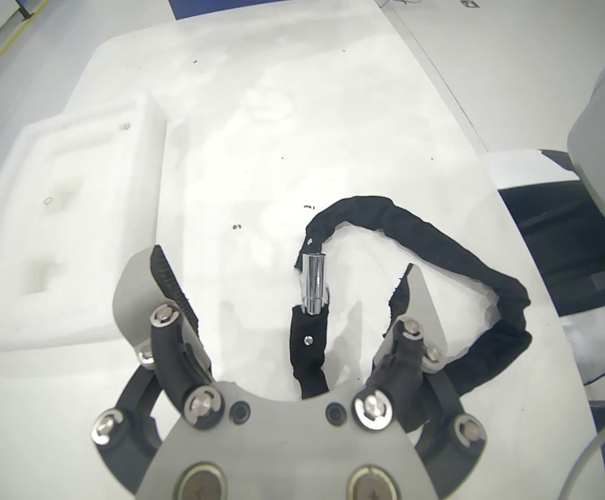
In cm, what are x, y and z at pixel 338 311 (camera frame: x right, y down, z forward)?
(4.3, 5.0, 19.9)

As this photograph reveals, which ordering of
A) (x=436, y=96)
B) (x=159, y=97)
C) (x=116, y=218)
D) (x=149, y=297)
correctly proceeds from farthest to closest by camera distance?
(x=159, y=97) > (x=436, y=96) > (x=116, y=218) > (x=149, y=297)

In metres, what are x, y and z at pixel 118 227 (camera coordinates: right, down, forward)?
(-0.161, -0.026, 0.208)

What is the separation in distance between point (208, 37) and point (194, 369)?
1.868 feet

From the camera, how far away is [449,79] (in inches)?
47.58

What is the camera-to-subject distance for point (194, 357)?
0.252ft

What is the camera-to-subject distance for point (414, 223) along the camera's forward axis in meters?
0.208

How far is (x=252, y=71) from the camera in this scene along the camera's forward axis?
0.347 meters

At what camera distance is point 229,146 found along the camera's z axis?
0.287m

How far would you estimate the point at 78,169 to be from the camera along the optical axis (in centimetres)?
25.5

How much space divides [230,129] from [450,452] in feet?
1.145

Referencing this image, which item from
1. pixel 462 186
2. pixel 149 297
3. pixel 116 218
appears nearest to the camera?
pixel 149 297

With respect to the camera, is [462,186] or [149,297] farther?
[462,186]

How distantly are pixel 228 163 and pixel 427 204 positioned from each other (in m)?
0.232

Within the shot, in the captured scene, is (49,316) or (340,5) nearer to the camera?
(49,316)

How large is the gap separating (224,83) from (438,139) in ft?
1.042

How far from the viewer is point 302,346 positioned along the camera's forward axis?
17.3 centimetres

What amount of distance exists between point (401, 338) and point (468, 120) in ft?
4.954

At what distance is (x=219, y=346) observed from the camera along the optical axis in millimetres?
196

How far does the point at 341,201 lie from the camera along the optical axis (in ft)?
0.730

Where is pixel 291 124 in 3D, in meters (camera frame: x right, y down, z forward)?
(0.003, -0.171, 0.293)

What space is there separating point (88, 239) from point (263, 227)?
17.2 centimetres

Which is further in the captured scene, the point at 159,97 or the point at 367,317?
the point at 159,97
